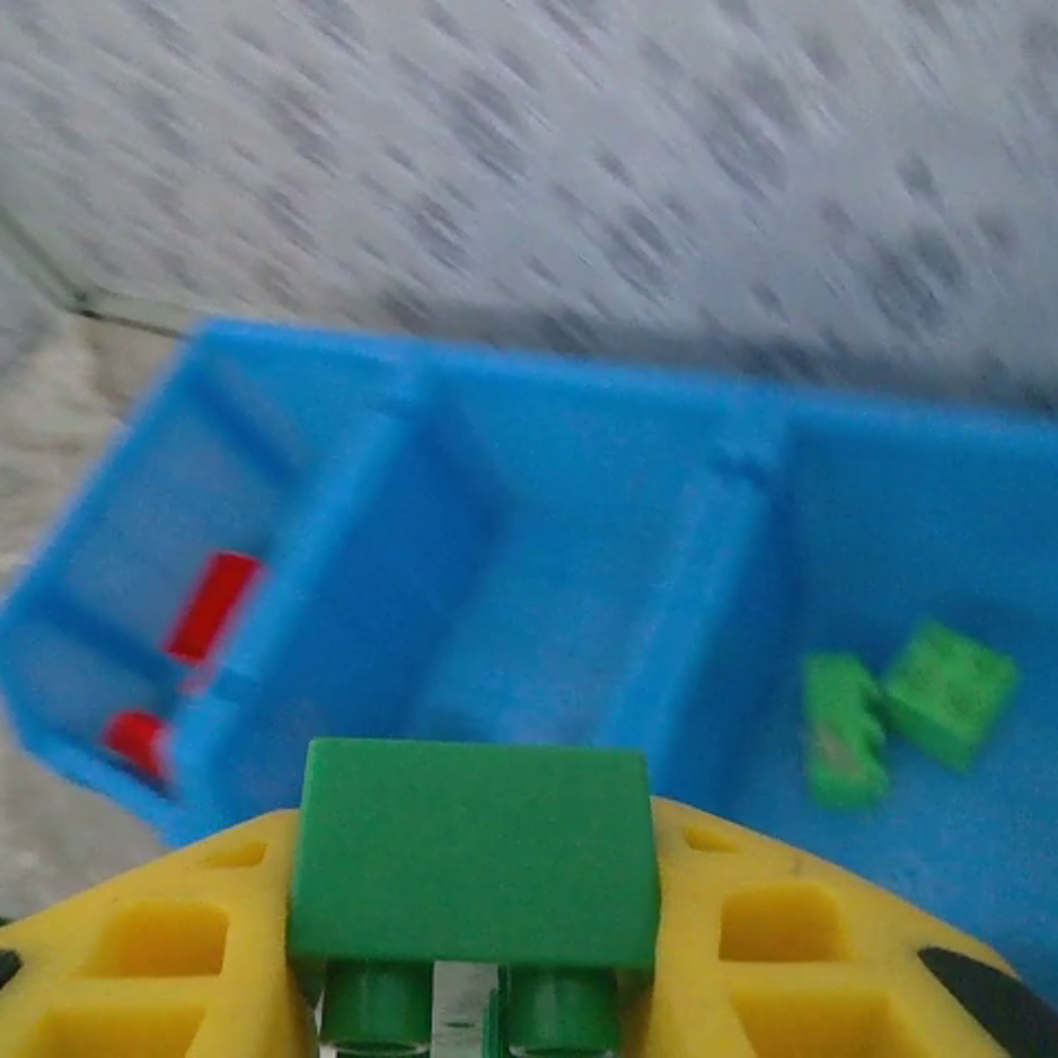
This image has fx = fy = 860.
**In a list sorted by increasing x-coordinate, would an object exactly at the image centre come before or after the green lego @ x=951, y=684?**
before

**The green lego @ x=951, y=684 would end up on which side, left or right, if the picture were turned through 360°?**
right

